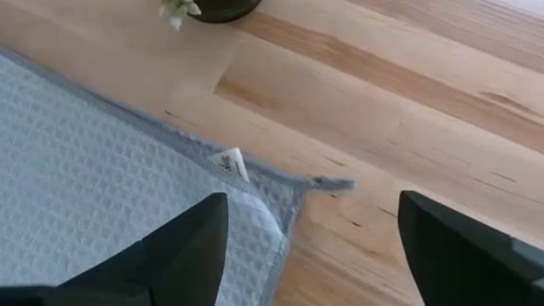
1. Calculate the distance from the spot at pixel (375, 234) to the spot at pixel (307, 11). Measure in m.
Approx. 0.140m.
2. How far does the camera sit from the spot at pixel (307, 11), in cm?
Approx. 23.2cm.
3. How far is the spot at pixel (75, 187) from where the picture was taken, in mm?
Approx. 223mm.
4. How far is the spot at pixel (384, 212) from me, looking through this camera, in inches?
Approx. 8.0in.
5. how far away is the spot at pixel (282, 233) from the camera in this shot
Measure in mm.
Approx. 205mm.
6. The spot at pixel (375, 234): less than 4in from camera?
Nope.
